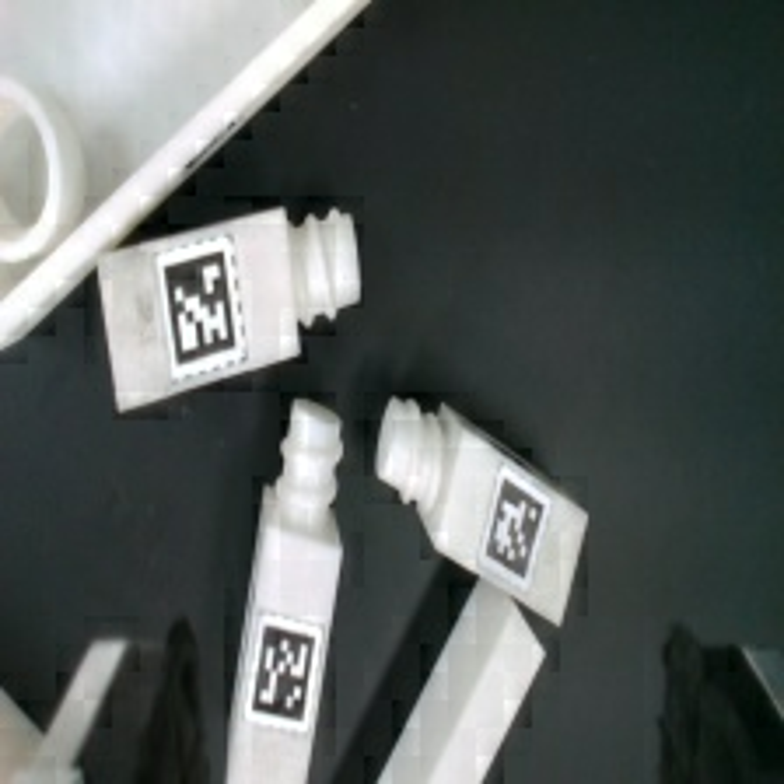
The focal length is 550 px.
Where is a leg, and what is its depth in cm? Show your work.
Position in the image: (295, 614)
Endpoints: (249, 589), (335, 601)
Apparent size = sqrt((335 - 249)**2 + (601 - 589)**2) = 87 px
True size ~ 3.3 cm
Depth = focal length * true size / apparent size = 550 * 3.3 / 87 = 20.9 cm
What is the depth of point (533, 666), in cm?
23.7
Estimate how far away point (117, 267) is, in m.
0.18
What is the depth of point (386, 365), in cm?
24.2
